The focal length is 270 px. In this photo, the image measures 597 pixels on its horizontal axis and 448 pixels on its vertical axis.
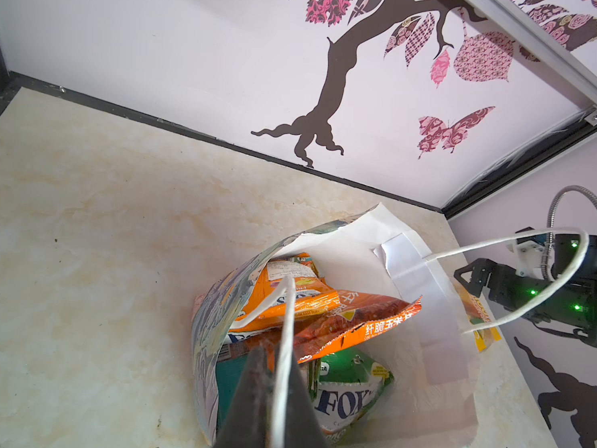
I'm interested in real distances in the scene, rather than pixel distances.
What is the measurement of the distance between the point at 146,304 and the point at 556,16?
32.51 inches

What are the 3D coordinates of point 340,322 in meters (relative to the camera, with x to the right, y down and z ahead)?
(0.031, 0.072, 0.223)

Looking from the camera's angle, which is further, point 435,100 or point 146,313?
point 435,100

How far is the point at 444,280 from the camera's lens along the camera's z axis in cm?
27.1

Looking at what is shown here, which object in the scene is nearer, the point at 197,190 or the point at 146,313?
the point at 146,313

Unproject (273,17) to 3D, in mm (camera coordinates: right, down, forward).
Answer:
(-44, -326, 433)

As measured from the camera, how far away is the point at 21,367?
26.3 cm

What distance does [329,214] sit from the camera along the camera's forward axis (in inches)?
25.30

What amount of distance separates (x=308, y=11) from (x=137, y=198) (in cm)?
40.8

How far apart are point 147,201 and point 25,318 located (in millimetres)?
204

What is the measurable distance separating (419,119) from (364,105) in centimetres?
15.4

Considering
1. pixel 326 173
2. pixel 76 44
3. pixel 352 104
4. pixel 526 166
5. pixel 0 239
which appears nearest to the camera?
pixel 0 239

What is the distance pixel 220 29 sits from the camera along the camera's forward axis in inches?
16.87

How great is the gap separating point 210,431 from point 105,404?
0.219 meters

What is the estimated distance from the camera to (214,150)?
0.548m

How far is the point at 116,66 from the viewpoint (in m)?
0.434

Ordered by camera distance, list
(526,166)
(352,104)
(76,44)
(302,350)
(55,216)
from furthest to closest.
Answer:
1. (526,166)
2. (352,104)
3. (76,44)
4. (55,216)
5. (302,350)

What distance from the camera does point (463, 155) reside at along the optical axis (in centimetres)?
81.0

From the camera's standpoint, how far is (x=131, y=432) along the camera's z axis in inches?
11.47

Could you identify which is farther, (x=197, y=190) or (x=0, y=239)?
(x=197, y=190)

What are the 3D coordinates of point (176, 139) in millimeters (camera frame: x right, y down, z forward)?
(-248, -161, 510)

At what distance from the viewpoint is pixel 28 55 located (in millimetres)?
390

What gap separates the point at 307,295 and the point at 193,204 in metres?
0.321
